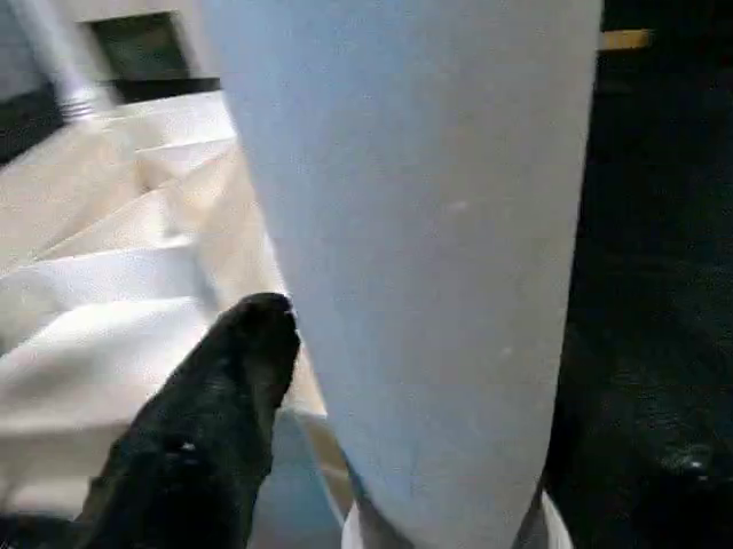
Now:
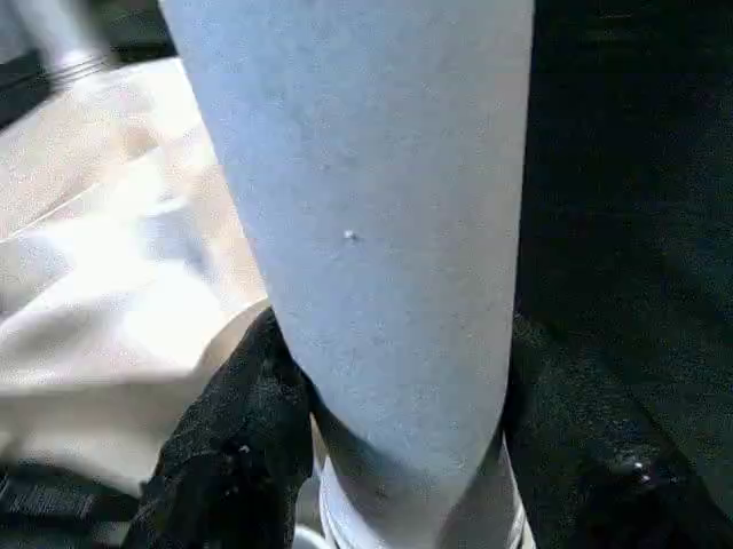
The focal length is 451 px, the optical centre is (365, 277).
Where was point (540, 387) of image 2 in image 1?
on the gripper
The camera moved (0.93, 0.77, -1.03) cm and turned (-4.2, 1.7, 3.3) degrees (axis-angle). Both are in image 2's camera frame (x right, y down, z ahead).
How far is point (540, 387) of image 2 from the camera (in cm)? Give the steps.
In image 1: it moves with the camera, so can't triangulate
Depth by eye ≈ 7.2 cm
